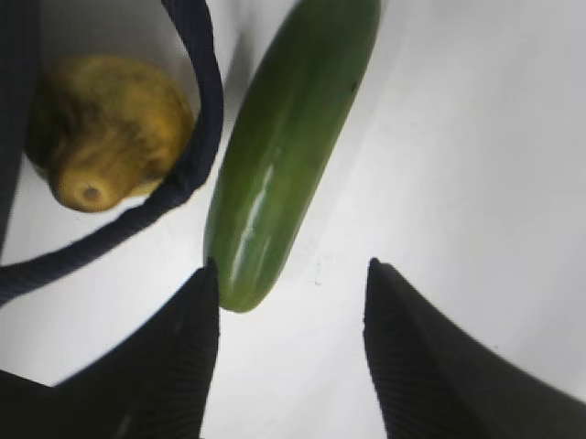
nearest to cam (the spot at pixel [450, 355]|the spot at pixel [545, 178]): the spot at pixel [450, 355]
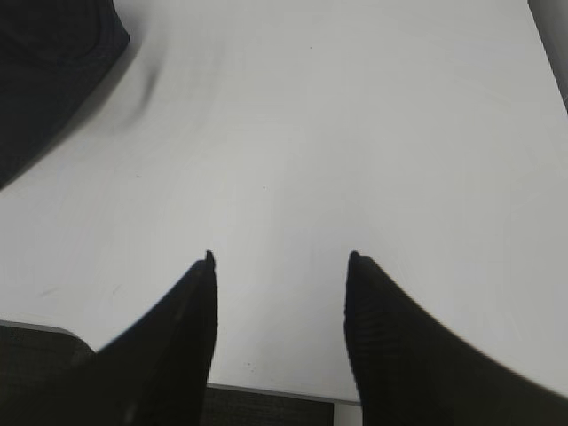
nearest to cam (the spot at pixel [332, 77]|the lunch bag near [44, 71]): the lunch bag near [44, 71]
